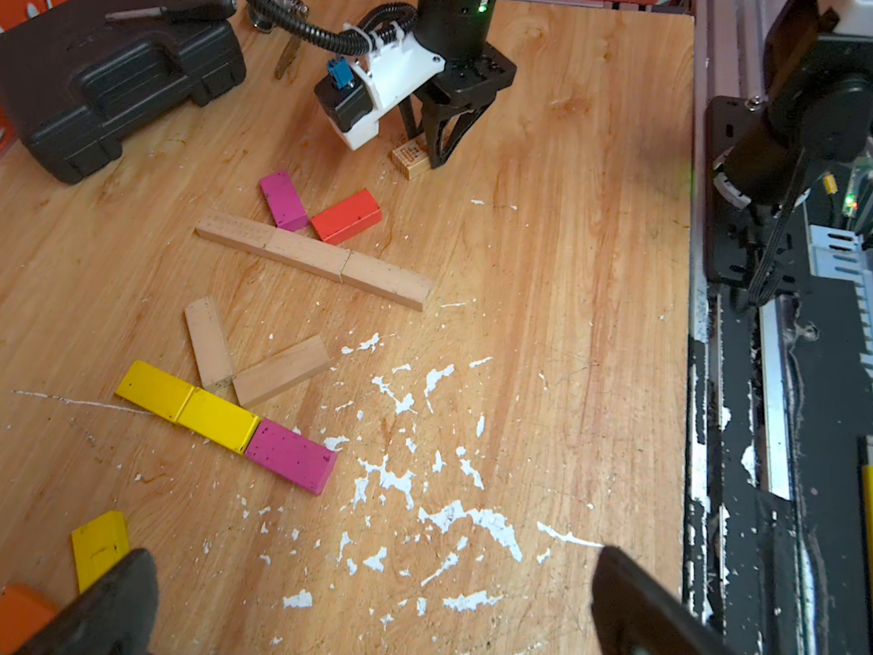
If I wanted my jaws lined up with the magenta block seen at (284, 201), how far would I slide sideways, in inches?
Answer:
Roughly 3.3 inches to the left.
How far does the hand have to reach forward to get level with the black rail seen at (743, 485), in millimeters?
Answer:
152 millimeters.
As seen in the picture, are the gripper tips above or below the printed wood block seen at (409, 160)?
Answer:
In the picture, the gripper tips are below the printed wood block seen at (409, 160).
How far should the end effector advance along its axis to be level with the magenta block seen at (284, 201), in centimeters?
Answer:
35.4 centimeters ahead.
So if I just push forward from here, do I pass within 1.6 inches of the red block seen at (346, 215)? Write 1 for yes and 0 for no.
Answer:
1
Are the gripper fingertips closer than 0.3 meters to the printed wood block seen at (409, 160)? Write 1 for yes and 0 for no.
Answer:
0
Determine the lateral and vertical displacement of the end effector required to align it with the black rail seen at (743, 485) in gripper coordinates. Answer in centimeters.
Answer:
Go 24.7 centimeters to the right and 13.7 centimeters down.
